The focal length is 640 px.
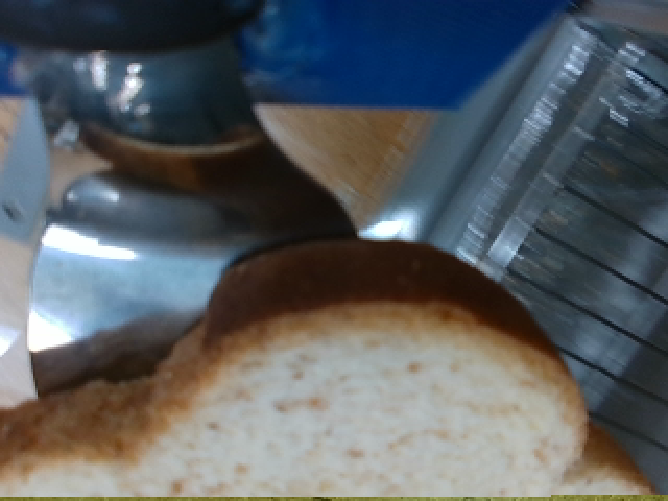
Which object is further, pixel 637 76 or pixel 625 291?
pixel 625 291

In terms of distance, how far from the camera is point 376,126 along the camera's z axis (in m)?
0.345

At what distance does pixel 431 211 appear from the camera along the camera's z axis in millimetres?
298

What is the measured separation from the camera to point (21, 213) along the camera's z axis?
1.132 ft

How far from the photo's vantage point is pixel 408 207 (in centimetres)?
31.6

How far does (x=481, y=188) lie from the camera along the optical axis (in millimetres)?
275

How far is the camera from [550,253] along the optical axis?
11.84 inches

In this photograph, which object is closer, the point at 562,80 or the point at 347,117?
the point at 562,80

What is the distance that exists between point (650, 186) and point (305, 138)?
0.562 ft

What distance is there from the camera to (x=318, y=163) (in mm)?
350

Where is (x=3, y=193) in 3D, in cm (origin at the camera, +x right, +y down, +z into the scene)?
(-18.0, -2.9, 34.0)

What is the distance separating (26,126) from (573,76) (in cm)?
26.4

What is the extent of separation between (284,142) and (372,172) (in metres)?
0.051

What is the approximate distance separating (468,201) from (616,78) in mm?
76

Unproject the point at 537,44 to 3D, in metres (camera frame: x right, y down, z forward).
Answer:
(0.081, -0.085, 0.268)

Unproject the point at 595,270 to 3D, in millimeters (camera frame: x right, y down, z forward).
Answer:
(120, 11, 306)

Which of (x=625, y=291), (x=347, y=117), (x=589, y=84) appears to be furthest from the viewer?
(x=347, y=117)

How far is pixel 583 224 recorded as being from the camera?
11.77 inches

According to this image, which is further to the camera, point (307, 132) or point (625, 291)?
point (307, 132)

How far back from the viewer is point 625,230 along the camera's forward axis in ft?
0.990

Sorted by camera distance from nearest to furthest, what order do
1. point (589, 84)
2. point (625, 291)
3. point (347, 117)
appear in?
point (589, 84) < point (625, 291) < point (347, 117)

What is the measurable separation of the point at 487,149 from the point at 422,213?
0.046 metres

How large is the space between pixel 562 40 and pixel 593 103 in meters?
0.029
